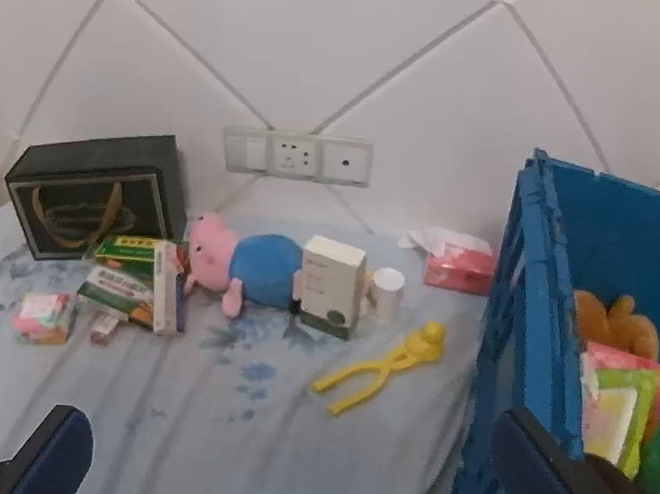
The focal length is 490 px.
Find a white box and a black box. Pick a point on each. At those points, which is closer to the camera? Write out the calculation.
White box: at (333, 268), depth ≈ 60.5 cm
Black box: at (63, 188), depth ≈ 69.7 cm
Compare the depths: 60.5 < 69.7
Answer: white box
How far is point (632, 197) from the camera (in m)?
0.464
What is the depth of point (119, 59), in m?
0.745
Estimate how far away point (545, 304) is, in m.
0.322
